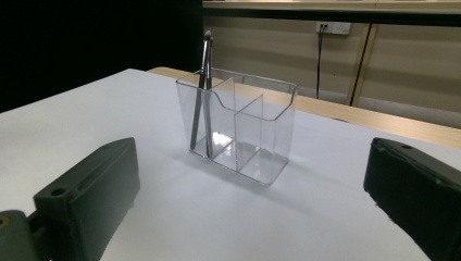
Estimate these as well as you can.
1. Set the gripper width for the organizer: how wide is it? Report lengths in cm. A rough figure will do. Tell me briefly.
Around 13 centimetres, I'd say.
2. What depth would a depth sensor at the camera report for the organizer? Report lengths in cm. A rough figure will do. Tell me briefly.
24 centimetres, roughly.
